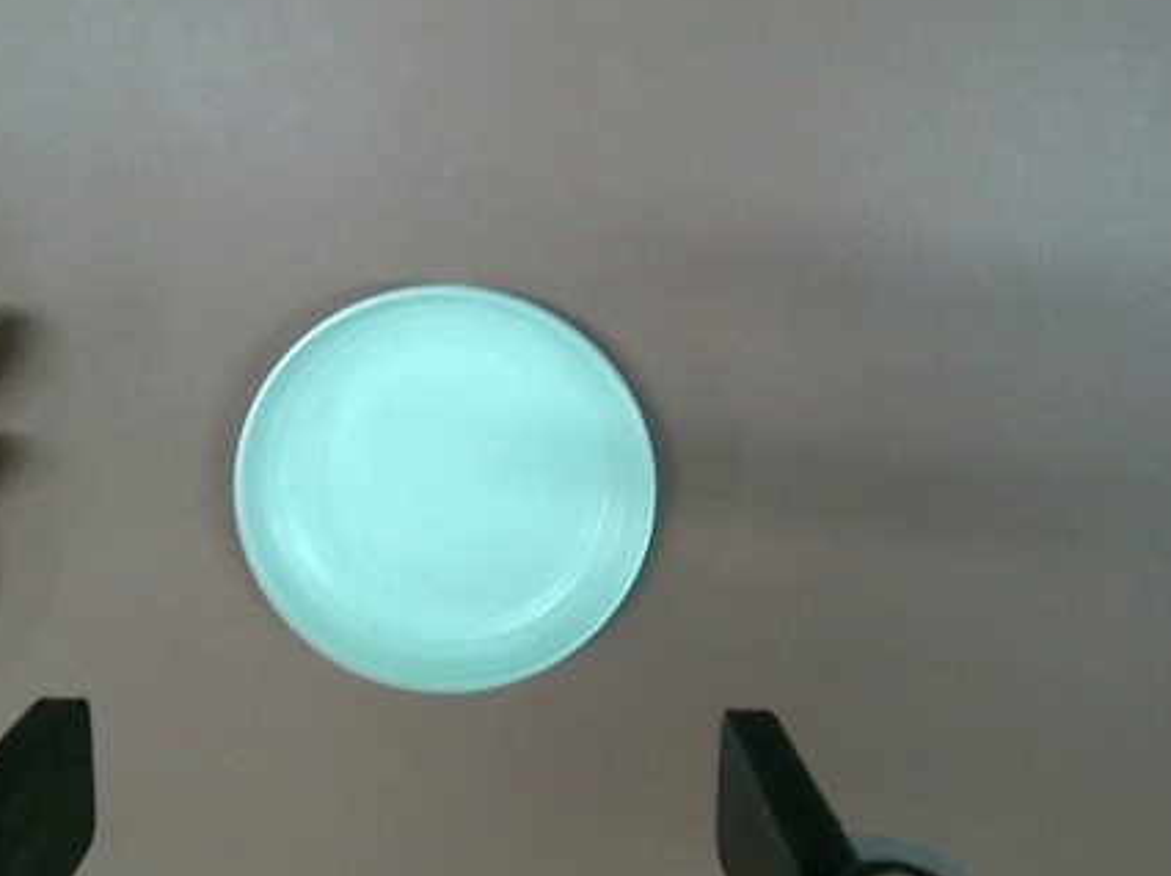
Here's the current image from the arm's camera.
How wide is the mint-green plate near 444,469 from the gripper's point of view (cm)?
19.8

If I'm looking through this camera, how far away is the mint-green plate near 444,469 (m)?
0.525

